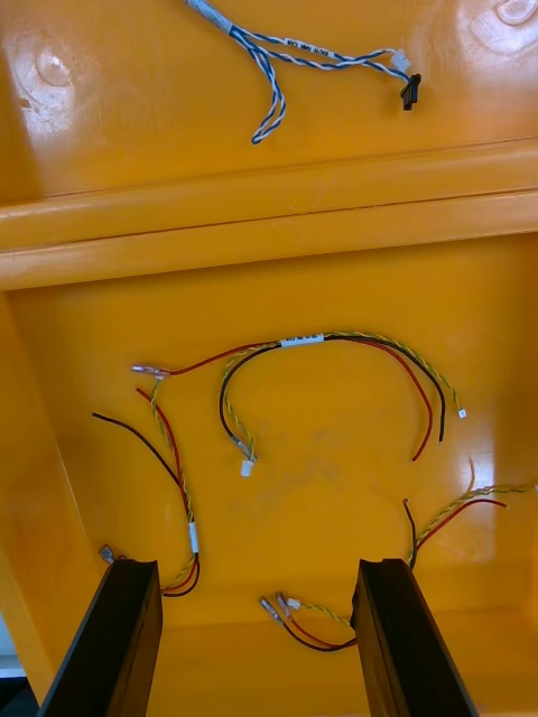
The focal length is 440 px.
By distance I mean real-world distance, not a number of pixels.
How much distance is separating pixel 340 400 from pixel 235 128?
0.155 meters

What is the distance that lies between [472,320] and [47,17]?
25.4 centimetres

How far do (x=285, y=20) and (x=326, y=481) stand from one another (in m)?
0.245

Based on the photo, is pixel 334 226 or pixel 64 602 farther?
pixel 64 602

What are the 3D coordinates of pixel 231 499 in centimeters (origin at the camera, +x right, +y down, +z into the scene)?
(-1.8, 9.1, 28.5)

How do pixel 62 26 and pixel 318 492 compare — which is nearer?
pixel 62 26

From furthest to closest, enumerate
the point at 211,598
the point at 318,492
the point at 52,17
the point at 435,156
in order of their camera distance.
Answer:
the point at 211,598, the point at 318,492, the point at 52,17, the point at 435,156

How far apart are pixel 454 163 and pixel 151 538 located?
0.910 feet

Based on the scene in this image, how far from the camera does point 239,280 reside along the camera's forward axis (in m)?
0.236

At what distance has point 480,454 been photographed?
272 millimetres

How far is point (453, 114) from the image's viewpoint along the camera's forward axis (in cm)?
20.7

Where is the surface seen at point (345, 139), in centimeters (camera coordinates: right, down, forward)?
(4.2, -10.5, 21.2)

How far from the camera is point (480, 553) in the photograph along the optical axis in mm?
300

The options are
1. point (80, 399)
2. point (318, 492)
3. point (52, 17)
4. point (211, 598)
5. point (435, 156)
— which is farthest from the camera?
point (211, 598)

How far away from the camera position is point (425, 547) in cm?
29.8

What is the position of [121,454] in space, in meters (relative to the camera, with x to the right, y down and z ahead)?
(-0.086, 0.060, 0.275)

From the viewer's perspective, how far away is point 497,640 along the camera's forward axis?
0.982 feet

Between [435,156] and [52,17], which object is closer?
[435,156]

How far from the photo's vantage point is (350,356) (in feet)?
0.821

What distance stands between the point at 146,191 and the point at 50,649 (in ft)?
0.850

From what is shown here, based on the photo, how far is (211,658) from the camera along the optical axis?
12.07 inches

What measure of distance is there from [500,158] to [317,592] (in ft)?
0.943

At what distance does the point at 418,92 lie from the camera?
0.669ft
